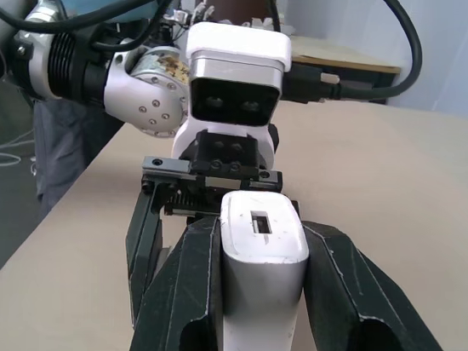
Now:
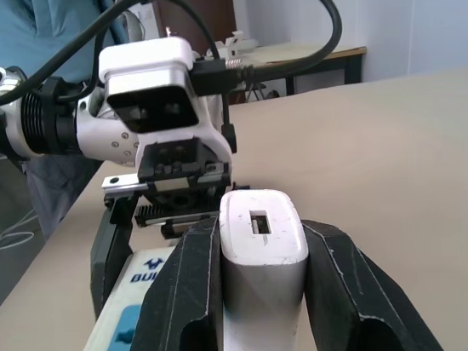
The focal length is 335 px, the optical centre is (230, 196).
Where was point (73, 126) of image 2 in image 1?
[103, 78]
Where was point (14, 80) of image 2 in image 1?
[51, 10]
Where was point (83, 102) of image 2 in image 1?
[120, 56]
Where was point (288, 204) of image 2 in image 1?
on the gripper
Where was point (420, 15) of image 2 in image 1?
[466, 54]
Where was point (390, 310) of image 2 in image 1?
on the gripper
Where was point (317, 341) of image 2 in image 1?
on the gripper
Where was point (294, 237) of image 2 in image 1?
on the gripper
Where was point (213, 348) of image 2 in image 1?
on the gripper
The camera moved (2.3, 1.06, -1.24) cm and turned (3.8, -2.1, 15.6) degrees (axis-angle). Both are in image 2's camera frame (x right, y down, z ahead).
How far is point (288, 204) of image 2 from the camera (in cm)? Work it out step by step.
Same point in image 1: it moves with the camera, so can't triangulate
Estimated depth ≈ 9.8 cm
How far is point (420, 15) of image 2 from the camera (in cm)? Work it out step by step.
Same point in image 1: (466, 54)
Lens distortion: too large to triangulate
Estimated depth ≈ 84.1 cm
